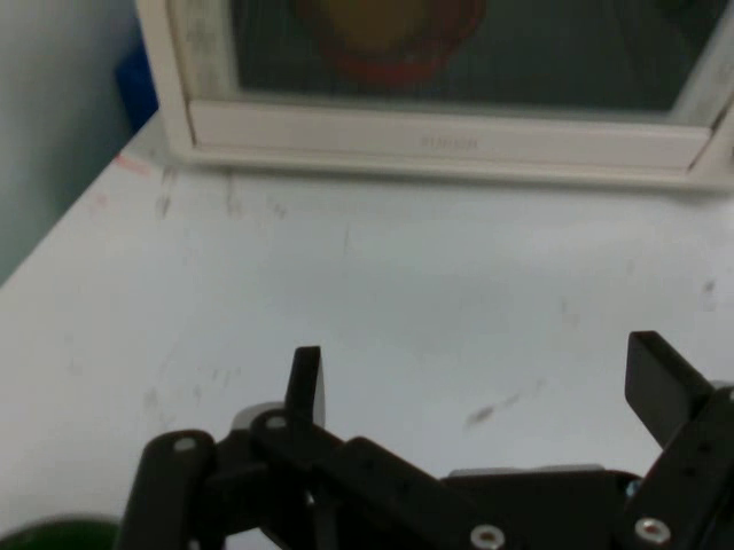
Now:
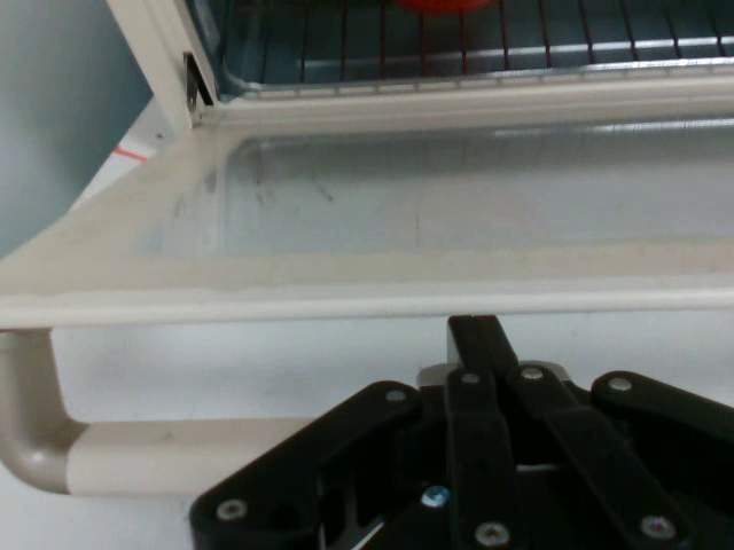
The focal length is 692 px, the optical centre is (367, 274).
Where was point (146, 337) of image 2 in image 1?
[150, 285]
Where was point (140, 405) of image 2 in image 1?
[147, 328]
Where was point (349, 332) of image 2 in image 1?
[301, 292]
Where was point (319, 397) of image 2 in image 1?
[278, 331]
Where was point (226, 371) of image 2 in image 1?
[211, 311]
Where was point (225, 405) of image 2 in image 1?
[210, 332]
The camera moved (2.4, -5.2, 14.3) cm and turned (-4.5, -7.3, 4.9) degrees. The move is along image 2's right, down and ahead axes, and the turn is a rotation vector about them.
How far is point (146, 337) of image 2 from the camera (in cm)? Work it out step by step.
Same point in image 1: (150, 285)
Lens distortion: small
Corrected for the turn = (150, 285) rotated by (4.5, 7.3, -4.9) degrees = (243, 245)
Parallax in x = 243 - 146 = 97 px
Pixels from centre = 243 - 367 = -124 px
Depth = (focal length * move right - pixels from centre * move ahead) / parallax = (692 * 2.4 - (-124) * 14.3) / 97 = (1660.8 - (-1773.2)) / 97 = 3434 / 97 = 35.4 cm
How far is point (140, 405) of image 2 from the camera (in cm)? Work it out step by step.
Same point in image 1: (147, 328)
Lens distortion: small
Corrected for the turn = (147, 328) rotated by (4.5, 7.3, -4.9) degrees = (244, 287)
Parallax in y = 287 - 405 = -118 px
Pixels from centre = 287 - 274 = 13 px
Depth = (focal length * move down - pixels from centre * move ahead) / parallax = (692 * (-5.2) - 13 * 14.3) / (-118) = (-3598.4 - 185.9) / (-118) = -3784.3 / (-118) = 32.1 cm
